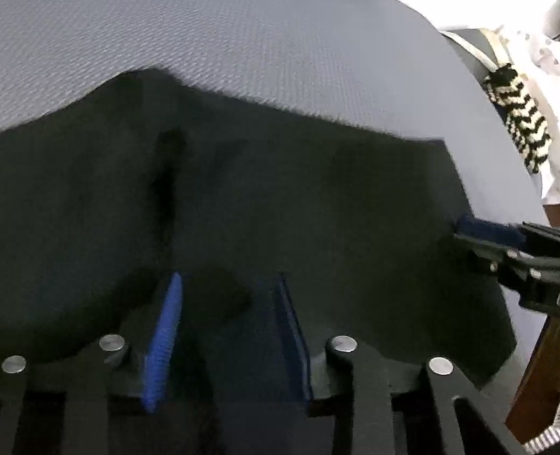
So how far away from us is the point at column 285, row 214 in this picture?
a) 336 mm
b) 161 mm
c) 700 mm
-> b) 161 mm
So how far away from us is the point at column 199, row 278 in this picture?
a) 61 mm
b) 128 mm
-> b) 128 mm
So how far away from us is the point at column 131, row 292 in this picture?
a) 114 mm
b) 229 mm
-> a) 114 mm
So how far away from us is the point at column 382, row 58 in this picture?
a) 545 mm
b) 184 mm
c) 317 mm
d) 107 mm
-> c) 317 mm
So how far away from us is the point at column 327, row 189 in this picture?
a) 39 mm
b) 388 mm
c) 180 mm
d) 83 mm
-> c) 180 mm
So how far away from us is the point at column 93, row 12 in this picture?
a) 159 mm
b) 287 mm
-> a) 159 mm
